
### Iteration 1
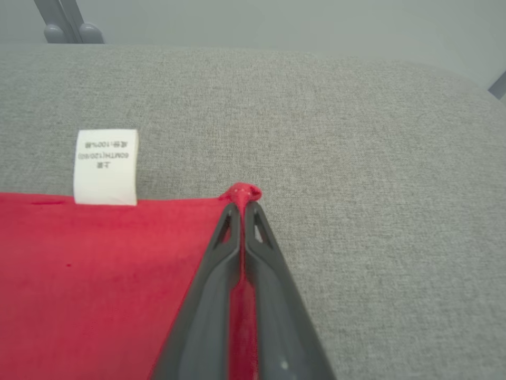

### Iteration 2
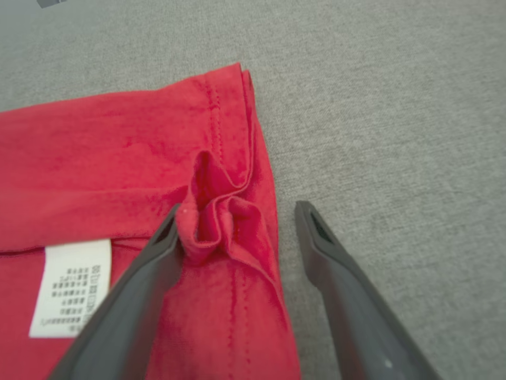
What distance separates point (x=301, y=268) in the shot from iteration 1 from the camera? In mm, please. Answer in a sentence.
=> The range from the camera to point (x=301, y=268) in the shot from iteration 1 is 126 millimetres.

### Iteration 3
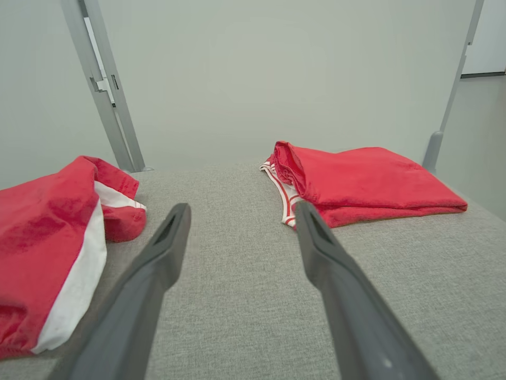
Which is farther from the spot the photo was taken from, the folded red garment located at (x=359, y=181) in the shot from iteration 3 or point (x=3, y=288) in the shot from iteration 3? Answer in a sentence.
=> From the camera's viewpoint, the farther of the folded red garment located at (x=359, y=181) in the shot from iteration 3 and point (x=3, y=288) in the shot from iteration 3 is the folded red garment located at (x=359, y=181) in the shot from iteration 3.
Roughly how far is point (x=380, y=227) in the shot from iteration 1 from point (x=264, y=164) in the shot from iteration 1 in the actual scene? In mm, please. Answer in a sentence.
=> Point (x=380, y=227) in the shot from iteration 1 and point (x=264, y=164) in the shot from iteration 1 are 72 millimetres apart.
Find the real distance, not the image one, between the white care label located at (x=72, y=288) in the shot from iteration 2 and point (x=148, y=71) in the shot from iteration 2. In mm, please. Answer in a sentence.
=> Taking depth into account, the white care label located at (x=72, y=288) in the shot from iteration 2 and point (x=148, y=71) in the shot from iteration 2 are 122 millimetres apart.
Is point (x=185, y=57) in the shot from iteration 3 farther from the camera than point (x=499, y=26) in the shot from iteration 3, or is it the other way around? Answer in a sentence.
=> Seen from the camera, of point (x=185, y=57) in the shot from iteration 3 and point (x=499, y=26) in the shot from iteration 3 the further one is point (x=499, y=26) in the shot from iteration 3.
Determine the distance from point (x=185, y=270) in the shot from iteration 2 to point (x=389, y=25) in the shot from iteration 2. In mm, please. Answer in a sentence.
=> The 3D distance between point (x=185, y=270) in the shot from iteration 2 and point (x=389, y=25) in the shot from iteration 2 comes to 174 millimetres.
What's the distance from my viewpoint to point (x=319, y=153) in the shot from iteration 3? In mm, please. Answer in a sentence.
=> The estimated depth of point (x=319, y=153) in the shot from iteration 3 from the camera is 394 millimetres.
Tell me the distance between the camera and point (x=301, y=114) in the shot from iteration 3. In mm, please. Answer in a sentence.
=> Point (x=301, y=114) in the shot from iteration 3 is at a depth of 772 millimetres.
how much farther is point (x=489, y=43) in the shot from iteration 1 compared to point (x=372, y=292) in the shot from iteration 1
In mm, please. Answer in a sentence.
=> Depth-wise, point (x=489, y=43) in the shot from iteration 1 exceeds point (x=372, y=292) in the shot from iteration 1 by 435 millimetres.
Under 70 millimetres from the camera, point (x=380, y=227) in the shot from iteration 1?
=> No
